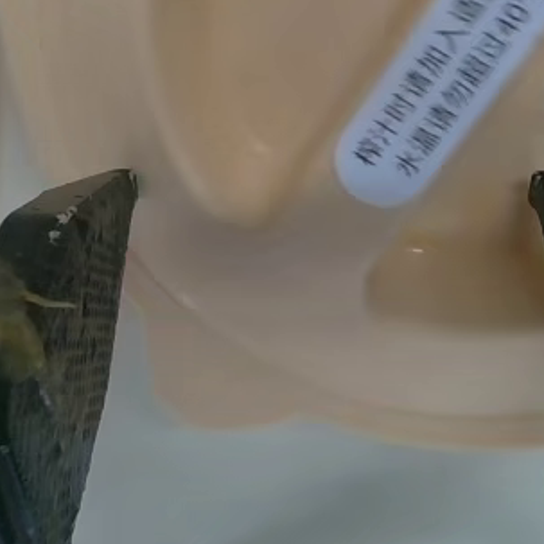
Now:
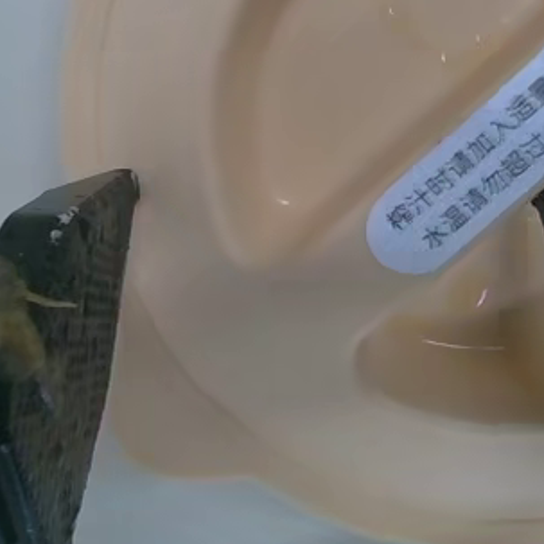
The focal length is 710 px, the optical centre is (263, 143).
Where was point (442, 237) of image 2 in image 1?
moved
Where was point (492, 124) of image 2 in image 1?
moved
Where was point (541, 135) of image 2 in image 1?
moved
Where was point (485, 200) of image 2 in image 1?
moved
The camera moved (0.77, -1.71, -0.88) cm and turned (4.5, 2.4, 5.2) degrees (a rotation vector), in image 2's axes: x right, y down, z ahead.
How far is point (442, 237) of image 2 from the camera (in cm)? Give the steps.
Match in image 1: it moved, so can't triangulate
Depth by eye ~ 8.7 cm
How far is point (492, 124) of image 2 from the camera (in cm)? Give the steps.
Match in image 1: it moved, so can't triangulate
Depth by eye ~ 8.3 cm
